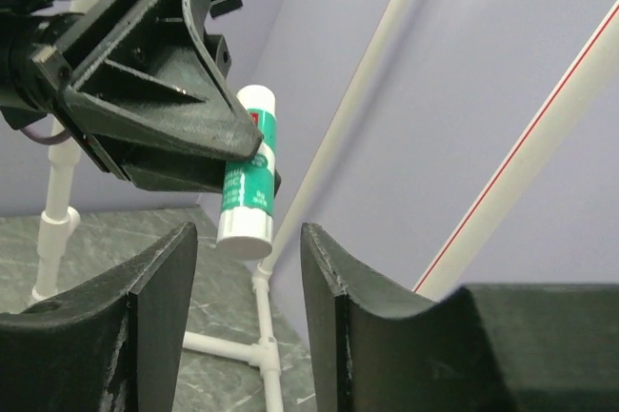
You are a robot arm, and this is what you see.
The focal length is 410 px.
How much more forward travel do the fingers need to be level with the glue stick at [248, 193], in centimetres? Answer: 1.0 centimetres
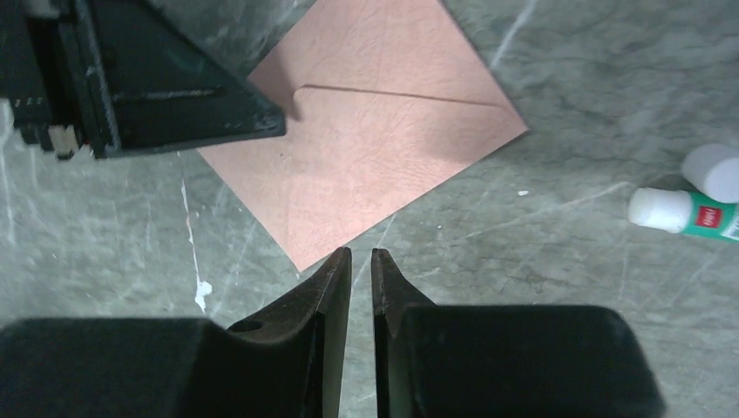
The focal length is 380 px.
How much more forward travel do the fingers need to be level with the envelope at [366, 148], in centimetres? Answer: 7.5 centimetres
